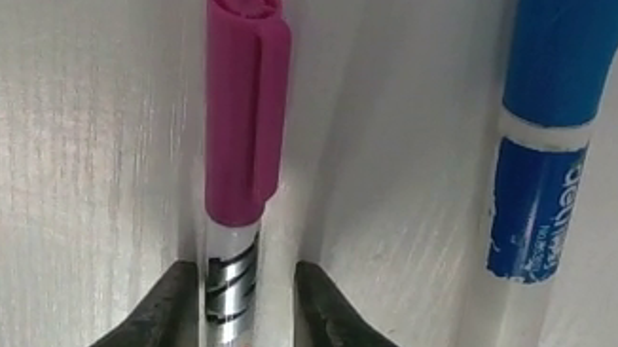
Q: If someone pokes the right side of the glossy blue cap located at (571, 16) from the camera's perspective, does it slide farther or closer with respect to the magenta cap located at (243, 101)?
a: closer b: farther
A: a
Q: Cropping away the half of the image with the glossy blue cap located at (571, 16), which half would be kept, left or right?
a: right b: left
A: b
